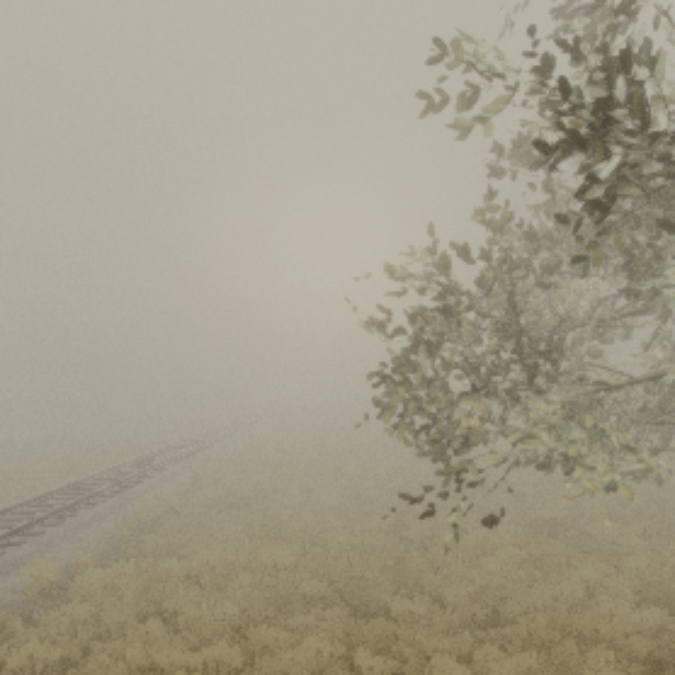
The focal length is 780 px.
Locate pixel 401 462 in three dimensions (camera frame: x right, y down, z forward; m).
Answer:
(2.47, 4.88, 28.70)

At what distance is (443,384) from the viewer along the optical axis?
31.1 ft

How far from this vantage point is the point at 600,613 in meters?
9.90

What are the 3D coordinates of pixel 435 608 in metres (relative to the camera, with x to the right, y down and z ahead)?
(1.42, 3.93, 10.56)

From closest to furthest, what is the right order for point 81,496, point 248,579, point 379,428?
point 248,579
point 81,496
point 379,428

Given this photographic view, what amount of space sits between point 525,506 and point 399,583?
7442 millimetres

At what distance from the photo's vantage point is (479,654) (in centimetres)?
886

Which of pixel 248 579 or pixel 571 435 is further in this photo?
pixel 248 579

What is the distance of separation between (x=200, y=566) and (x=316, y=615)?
390cm

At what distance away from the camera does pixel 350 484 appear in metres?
23.4

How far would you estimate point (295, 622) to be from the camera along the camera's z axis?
423 inches

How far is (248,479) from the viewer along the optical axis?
88.1 feet

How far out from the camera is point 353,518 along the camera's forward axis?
18.3 meters

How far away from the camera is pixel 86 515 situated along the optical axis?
1931cm

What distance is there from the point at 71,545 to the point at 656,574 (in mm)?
11865

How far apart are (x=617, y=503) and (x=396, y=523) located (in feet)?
17.0

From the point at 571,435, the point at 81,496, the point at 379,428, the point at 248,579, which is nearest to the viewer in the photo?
the point at 571,435

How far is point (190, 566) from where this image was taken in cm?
1419

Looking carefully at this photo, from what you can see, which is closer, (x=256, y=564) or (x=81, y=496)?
(x=256, y=564)

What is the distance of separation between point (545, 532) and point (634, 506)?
4341 millimetres
